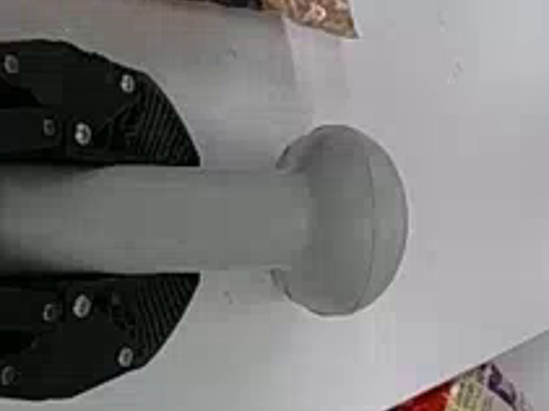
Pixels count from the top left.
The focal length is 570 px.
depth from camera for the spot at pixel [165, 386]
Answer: 217 millimetres.
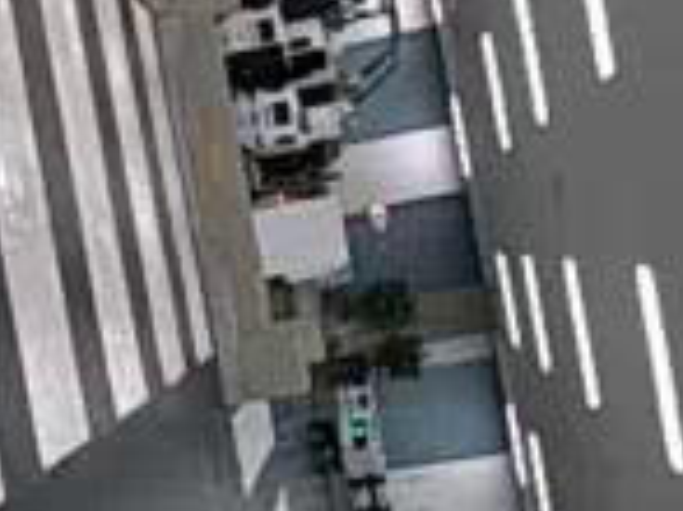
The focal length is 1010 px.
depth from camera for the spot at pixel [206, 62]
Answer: 7766 millimetres.
